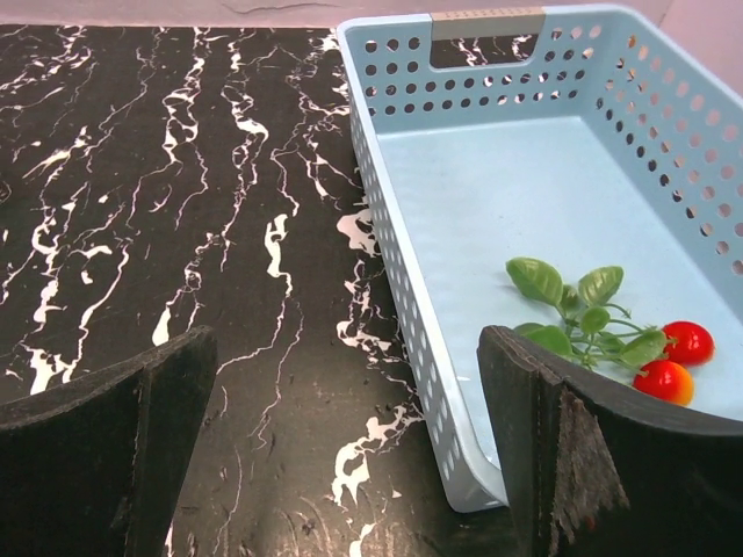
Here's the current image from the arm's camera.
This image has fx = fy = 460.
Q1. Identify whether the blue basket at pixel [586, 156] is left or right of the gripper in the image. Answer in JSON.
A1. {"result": "right"}

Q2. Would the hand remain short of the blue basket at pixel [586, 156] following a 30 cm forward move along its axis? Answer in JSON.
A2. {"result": false}

